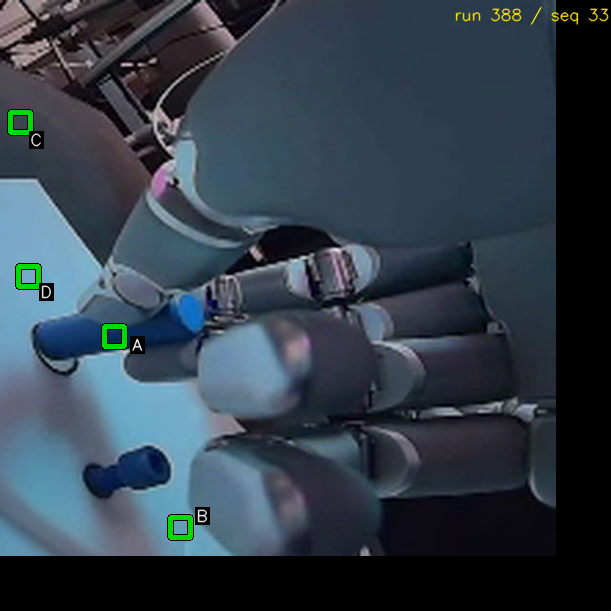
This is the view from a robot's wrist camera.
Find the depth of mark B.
5.0 in from the camera.

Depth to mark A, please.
4.5 in.

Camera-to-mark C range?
I'd estimate 9.4 in.

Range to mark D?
Its depth is about 5.9 in.

